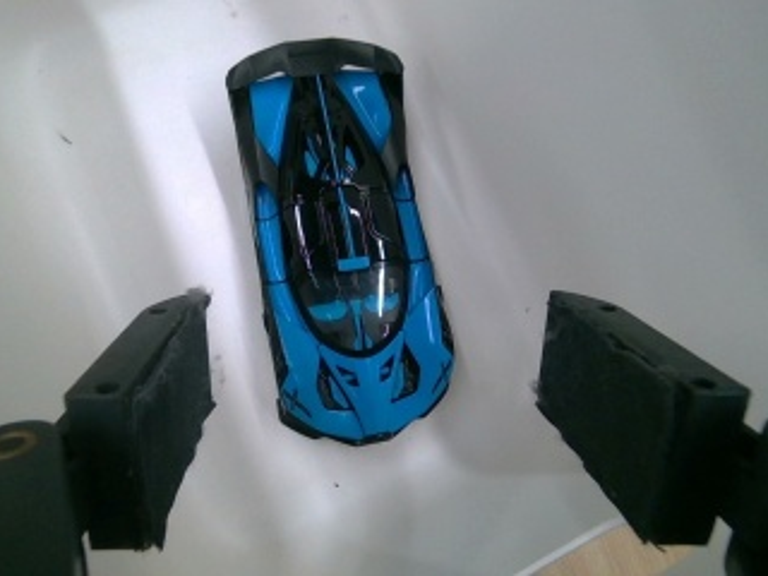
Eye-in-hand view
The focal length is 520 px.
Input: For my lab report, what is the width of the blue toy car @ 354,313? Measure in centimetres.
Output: 6.2 cm, roughly.
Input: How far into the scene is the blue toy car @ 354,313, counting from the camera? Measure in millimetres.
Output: It's roughly 189 mm from the lens.
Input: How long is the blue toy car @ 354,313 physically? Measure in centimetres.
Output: Probably 15.2 cm.
